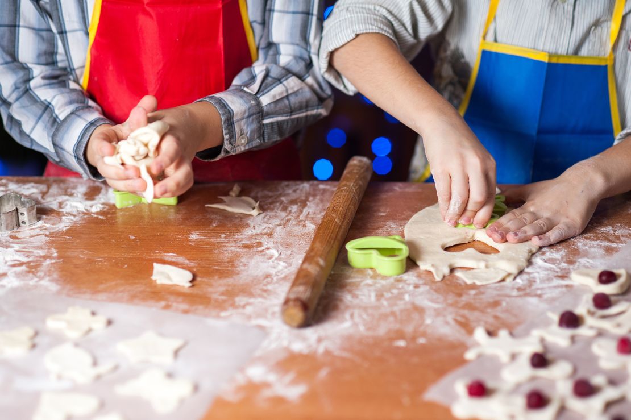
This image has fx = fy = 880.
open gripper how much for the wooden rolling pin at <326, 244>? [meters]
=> 0.032
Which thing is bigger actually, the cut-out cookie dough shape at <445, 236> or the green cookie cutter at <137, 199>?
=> cut-out cookie dough shape
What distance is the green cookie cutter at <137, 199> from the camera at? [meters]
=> 1.240
